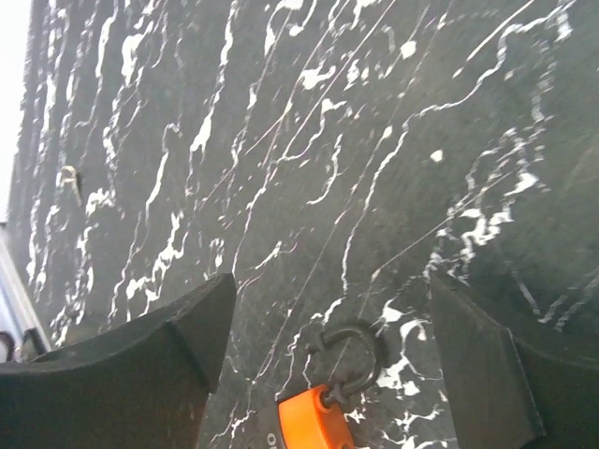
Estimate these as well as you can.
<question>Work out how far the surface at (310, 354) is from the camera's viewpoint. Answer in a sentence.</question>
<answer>The surface at (310, 354) sits about 22.0 centimetres away.</answer>
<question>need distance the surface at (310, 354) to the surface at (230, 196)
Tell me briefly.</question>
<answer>10.8 centimetres or so.</answer>
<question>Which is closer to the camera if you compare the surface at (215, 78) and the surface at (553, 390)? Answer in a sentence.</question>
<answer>The surface at (553, 390) sits closer.</answer>
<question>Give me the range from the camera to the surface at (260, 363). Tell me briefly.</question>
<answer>Approximately 24.8 centimetres.</answer>
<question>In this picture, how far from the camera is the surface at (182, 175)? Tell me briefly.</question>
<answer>29.8 centimetres.</answer>
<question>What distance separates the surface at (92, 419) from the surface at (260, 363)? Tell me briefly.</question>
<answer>roughly 19.1 centimetres</answer>
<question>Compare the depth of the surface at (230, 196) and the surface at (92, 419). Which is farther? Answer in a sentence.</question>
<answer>The surface at (230, 196) lies farther out.</answer>
